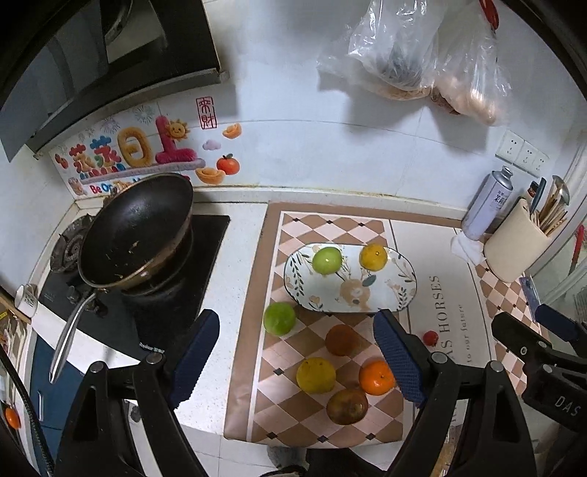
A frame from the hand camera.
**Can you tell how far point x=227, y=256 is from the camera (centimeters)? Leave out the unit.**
49.6

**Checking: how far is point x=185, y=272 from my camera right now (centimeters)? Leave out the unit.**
46.1

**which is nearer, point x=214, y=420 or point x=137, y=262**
point x=214, y=420

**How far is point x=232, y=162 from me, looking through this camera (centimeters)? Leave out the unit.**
51.8

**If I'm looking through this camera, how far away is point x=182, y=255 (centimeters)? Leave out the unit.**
41.6

